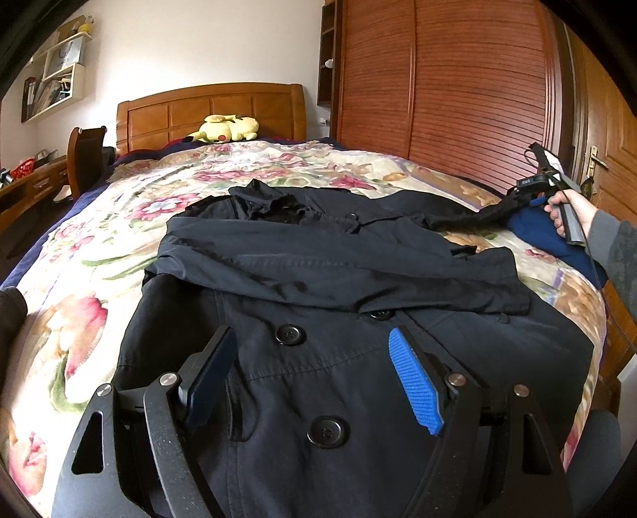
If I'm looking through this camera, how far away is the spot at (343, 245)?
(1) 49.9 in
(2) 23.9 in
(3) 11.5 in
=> (3)
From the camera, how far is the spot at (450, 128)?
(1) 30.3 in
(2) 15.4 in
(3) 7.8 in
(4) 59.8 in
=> (1)
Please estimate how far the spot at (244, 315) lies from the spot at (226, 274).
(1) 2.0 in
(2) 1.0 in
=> (1)
